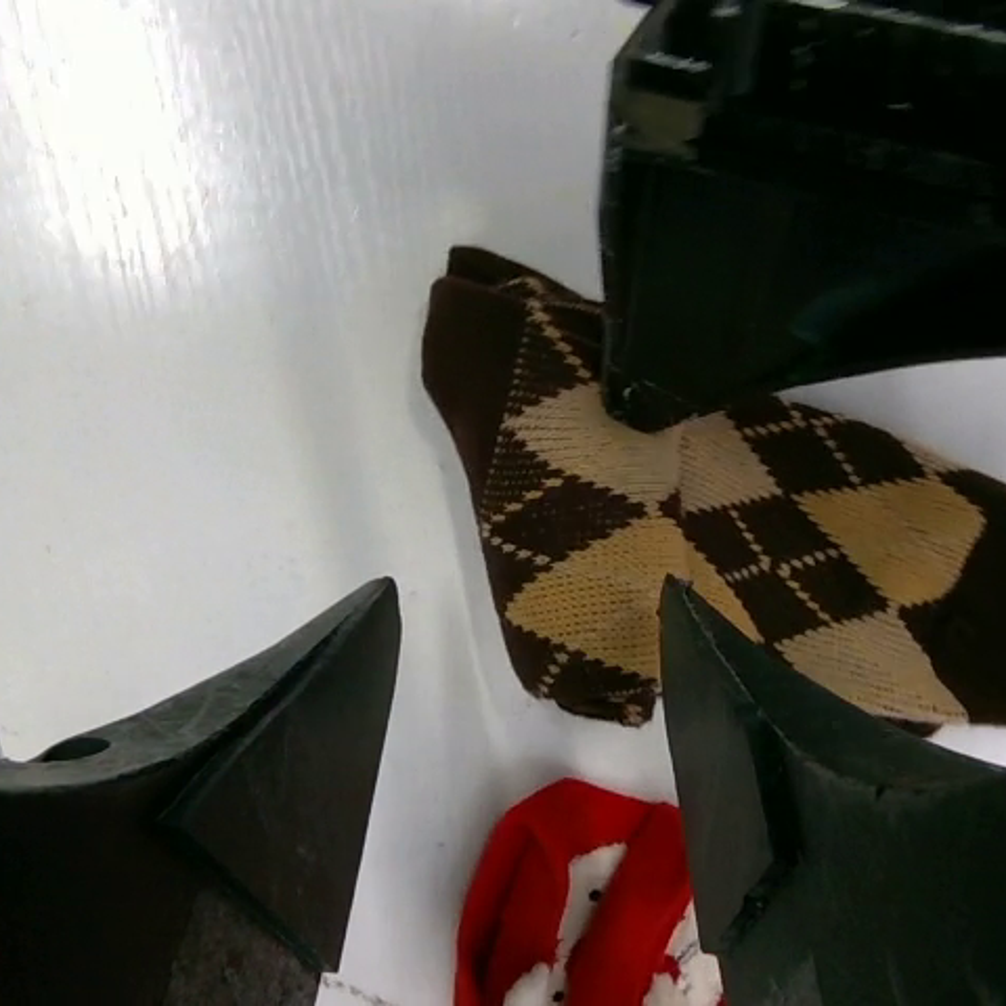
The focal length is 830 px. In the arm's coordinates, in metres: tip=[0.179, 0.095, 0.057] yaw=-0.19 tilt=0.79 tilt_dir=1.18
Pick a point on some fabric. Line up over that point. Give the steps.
Fabric: at (577, 912)
Spot straight below the gripper: (513, 580)
Offset right in the image: about 0.020 m
Offset up in the image: about -0.093 m
Image right, in the arm's axes = (cos(yaw), sin(yaw)) = (cos(-0.19), sin(-0.19)) = (0.982, -0.189)
Image up, in the arm's axes = (-sin(yaw), cos(yaw)) = (0.189, 0.982)
Move = offset right * image right + offset up * image up = 0.020 * (0.982, -0.189) + (-0.093) * (0.189, 0.982) = (0.002, -0.095) m
New position = tip + move = (0.179, 0.095) + (0.002, -0.095) = (0.181, 0.000) m
Distance to move = sqrt(0.002^2 + (-0.095)^2) = 0.095 m
Lined up to begin with (within 0.02 m)? 0.095 >= 0.02, so no
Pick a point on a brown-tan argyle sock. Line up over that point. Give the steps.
Brown-tan argyle sock: at (904, 577)
Spot straight below the gripper: (513, 580)
Offset right in the image: about 0.098 m
Offset up in the image: about -0.006 m
Image right, in the arm's axes = (cos(yaw), sin(yaw)) = (cos(-0.19), sin(-0.19)) = (0.982, -0.189)
Image up, in the arm's axes = (-sin(yaw), cos(yaw)) = (0.189, 0.982)
Move = offset right * image right + offset up * image up = 0.098 * (0.982, -0.189) + (-0.006) * (0.189, 0.982) = (0.095, -0.024) m
New position = tip + move = (0.179, 0.095) + (0.095, -0.024) = (0.274, 0.071) m
Distance to move = sqrt(0.095^2 + (-0.024)^2) = 0.098 m
Lined up to begin with (within 0.02 m)? 0.098 >= 0.02, so no
